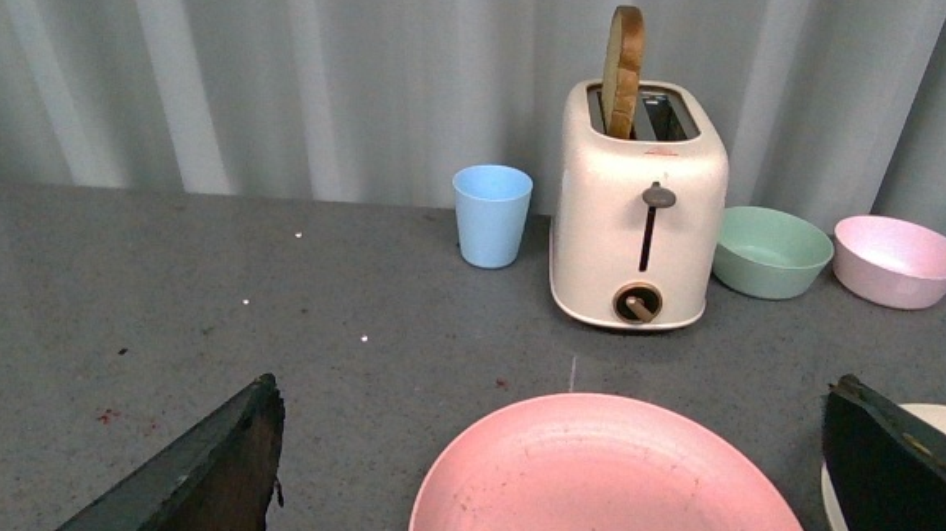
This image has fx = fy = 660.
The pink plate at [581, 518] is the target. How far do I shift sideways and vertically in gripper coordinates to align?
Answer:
right 0.048 m, down 0.275 m
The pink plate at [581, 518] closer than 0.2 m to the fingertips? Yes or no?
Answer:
no
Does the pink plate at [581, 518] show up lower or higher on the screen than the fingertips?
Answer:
lower
